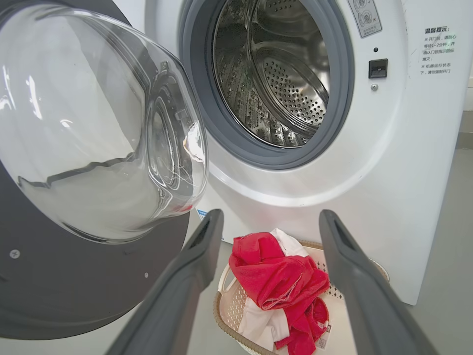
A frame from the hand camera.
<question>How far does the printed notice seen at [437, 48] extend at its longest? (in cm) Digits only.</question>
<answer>4.6</answer>
